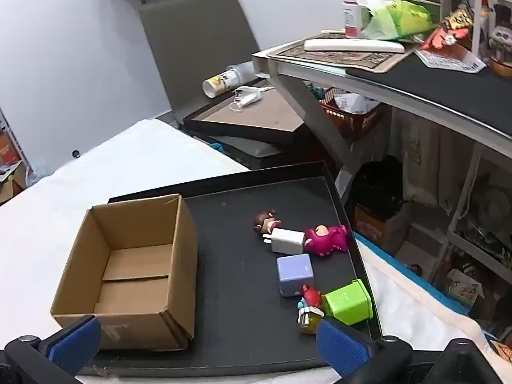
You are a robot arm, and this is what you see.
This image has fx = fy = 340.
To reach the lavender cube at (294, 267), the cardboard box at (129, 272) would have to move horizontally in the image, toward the right.
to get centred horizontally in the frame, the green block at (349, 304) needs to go left.
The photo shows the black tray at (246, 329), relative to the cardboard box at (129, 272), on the right.
